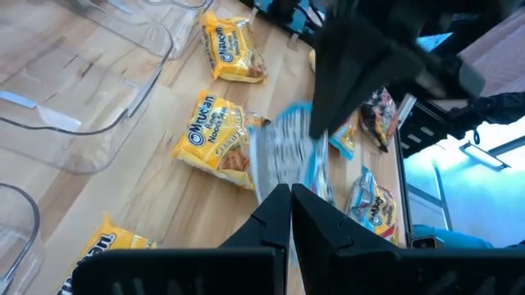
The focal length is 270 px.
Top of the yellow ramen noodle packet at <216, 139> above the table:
4.7 centimeters
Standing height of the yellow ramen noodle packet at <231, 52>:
4.6 centimeters
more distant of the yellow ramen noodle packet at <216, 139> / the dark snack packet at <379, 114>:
the dark snack packet
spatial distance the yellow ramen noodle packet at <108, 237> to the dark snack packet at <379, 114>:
52.0 centimeters
